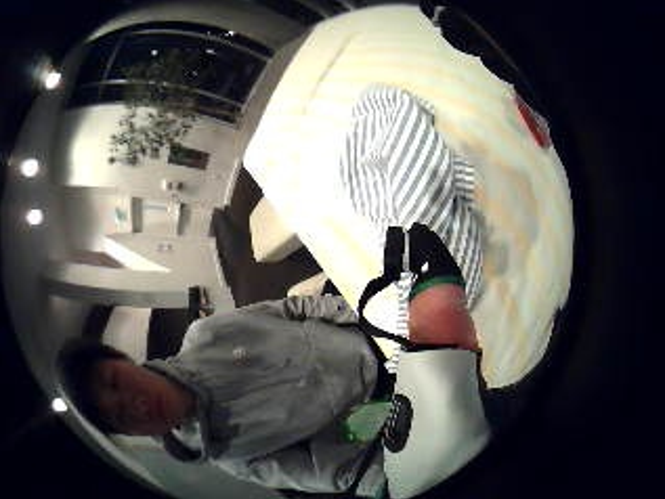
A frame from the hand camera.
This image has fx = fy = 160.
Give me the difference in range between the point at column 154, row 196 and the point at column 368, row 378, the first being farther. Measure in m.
The extra depth of the point at column 154, row 196 over the point at column 368, row 378 is 1.196 m.
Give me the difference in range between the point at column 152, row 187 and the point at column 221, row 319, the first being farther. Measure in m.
The extra depth of the point at column 152, row 187 over the point at column 221, row 319 is 1.111 m.
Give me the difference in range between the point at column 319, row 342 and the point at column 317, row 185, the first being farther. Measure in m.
The extra depth of the point at column 319, row 342 over the point at column 317, row 185 is 0.066 m.
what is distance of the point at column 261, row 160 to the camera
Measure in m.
The photo places the point at column 261, row 160 at a depth of 0.535 m.
